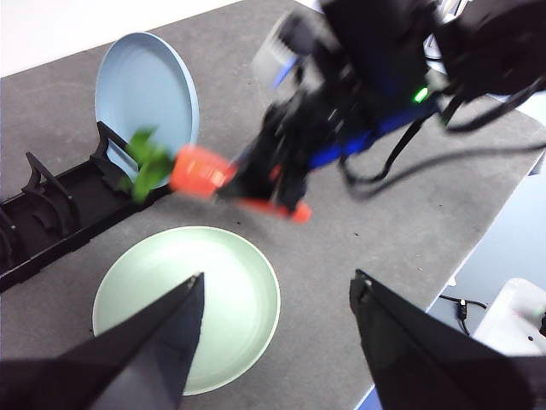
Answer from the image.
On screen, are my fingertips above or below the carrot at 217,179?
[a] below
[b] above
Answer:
[a] below
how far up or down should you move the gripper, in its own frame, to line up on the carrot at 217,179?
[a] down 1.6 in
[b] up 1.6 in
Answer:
[a] down 1.6 in
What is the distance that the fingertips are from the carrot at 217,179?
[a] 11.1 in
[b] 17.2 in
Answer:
[a] 11.1 in
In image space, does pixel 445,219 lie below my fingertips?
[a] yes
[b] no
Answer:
[b] no
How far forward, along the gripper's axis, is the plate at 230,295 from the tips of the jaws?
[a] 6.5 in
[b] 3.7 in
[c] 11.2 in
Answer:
[c] 11.2 in
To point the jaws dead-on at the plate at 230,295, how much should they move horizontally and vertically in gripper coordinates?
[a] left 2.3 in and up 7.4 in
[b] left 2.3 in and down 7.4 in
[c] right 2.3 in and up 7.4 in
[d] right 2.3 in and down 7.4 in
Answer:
[b] left 2.3 in and down 7.4 in
